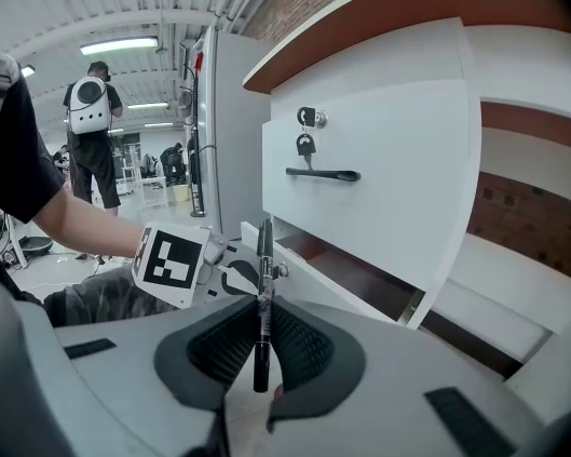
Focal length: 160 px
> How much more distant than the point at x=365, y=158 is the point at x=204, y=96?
around 642 millimetres
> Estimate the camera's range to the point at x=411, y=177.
around 120 millimetres
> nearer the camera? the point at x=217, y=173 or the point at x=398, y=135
the point at x=398, y=135
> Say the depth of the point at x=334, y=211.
around 195 millimetres
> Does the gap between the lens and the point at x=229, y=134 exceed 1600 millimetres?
no
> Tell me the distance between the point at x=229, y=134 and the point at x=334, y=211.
around 1021 millimetres
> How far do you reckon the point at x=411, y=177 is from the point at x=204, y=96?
around 1225 millimetres
